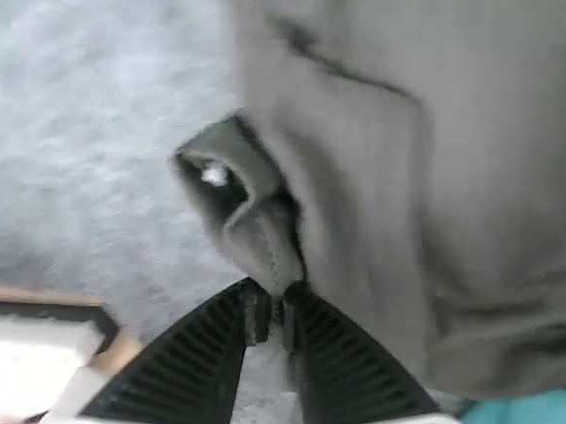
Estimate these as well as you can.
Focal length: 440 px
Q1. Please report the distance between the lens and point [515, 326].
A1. 0.156 m

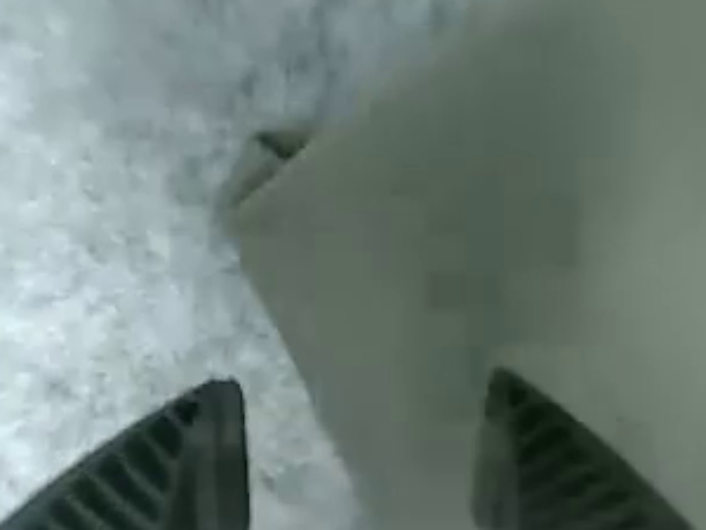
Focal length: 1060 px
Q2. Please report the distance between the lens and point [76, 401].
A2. 0.162 m

